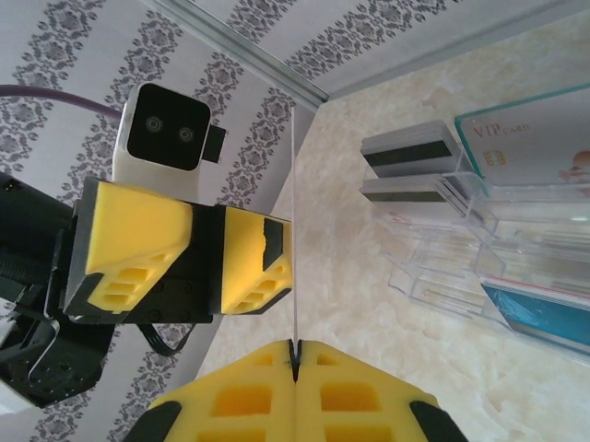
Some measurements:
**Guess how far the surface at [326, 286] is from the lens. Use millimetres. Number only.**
475

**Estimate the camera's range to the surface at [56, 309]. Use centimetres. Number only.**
17.2

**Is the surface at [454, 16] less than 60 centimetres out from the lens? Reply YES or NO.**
YES

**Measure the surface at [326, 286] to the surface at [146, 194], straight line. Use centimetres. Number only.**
36.9

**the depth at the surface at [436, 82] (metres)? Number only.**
0.449

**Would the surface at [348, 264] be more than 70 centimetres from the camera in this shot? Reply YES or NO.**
NO

